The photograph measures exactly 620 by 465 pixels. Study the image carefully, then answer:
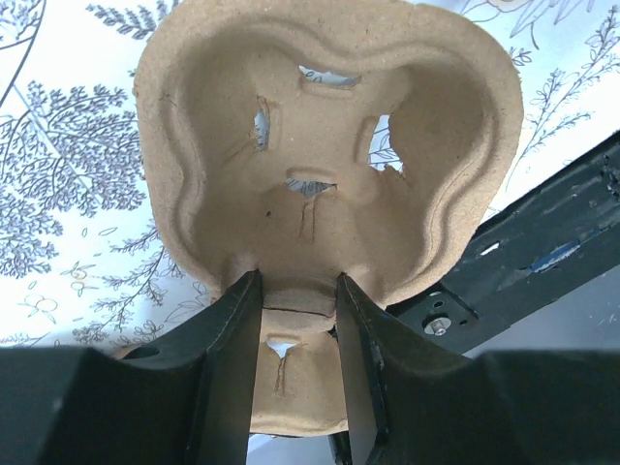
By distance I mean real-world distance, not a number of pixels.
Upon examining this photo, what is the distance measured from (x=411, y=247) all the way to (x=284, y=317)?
0.057 m

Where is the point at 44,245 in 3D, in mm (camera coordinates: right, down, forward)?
(-116, 4, 169)

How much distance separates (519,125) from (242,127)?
84mm

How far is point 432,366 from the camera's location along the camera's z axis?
0.063 metres

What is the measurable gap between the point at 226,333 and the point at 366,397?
0.110 feet

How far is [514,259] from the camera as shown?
0.811ft

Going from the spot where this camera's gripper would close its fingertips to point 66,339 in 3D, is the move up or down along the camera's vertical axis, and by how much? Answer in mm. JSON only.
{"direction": "down", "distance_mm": 42}

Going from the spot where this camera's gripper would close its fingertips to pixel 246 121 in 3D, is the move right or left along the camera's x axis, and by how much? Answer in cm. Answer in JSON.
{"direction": "left", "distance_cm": 1.8}

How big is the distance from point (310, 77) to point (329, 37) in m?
0.048

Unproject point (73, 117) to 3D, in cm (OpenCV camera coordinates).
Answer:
(-8.2, -4.2, 13.4)

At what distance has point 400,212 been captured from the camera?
13.8cm

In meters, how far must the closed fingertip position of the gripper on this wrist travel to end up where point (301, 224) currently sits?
0.023

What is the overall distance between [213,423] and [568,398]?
0.059 meters

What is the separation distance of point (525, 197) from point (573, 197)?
0.033 m

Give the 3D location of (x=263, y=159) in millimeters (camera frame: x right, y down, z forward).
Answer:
(-15, -29, 145)

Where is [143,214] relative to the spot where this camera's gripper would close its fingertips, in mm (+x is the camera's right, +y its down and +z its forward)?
(-69, -27, 18)

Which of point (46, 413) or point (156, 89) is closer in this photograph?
point (46, 413)

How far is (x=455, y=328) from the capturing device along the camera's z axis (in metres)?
0.287

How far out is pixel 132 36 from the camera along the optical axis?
12.1 cm

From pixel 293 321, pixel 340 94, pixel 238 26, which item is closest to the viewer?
pixel 238 26

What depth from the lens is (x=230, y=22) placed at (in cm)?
8.2

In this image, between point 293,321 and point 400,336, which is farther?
point 293,321

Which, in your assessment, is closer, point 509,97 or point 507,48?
point 509,97

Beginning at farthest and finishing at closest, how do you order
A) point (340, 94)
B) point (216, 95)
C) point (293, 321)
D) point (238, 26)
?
1. point (293, 321)
2. point (340, 94)
3. point (216, 95)
4. point (238, 26)

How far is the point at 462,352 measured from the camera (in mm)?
321

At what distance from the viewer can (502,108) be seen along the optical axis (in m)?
0.093

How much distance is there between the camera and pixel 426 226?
0.120 meters
